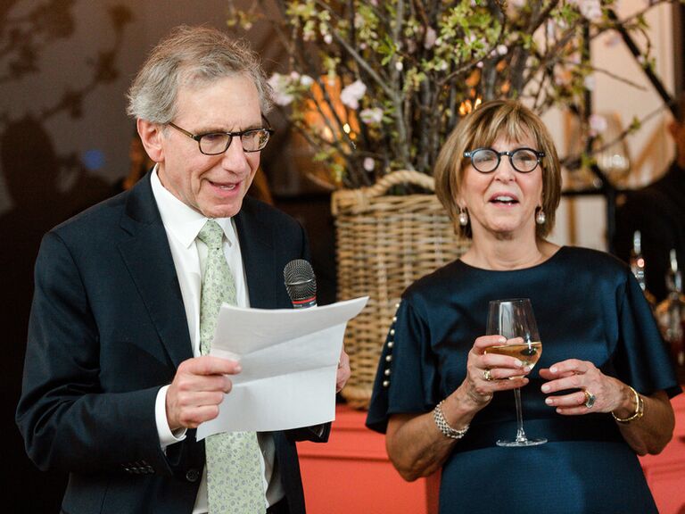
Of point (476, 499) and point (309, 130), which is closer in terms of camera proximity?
point (476, 499)

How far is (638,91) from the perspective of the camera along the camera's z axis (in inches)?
251

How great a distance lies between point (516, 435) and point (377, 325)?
2.91 feet

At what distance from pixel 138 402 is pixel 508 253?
109 cm

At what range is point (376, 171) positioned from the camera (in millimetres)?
3039

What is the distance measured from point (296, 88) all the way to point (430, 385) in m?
1.14

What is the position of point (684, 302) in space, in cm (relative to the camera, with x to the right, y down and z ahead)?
(123, 16, 342)

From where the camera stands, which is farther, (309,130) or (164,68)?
(309,130)

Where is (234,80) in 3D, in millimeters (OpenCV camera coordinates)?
(-187, -303, 1637)

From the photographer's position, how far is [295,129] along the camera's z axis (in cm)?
315

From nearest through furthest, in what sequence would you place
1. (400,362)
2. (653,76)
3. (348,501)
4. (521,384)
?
(521,384) < (400,362) < (348,501) < (653,76)

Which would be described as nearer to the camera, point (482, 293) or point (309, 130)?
point (482, 293)

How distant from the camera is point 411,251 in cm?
284

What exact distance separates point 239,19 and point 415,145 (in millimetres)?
857

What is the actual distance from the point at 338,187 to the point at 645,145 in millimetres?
3762

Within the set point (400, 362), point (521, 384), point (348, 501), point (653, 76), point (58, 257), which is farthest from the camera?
point (653, 76)

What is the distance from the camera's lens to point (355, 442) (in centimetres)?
279

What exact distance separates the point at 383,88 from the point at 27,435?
172 centimetres

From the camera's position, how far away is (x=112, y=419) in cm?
148

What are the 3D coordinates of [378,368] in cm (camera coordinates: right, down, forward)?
(9, 27, 232)

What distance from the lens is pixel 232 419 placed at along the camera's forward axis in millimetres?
1529

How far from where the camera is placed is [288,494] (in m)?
1.72

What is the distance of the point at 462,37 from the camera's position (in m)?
2.76
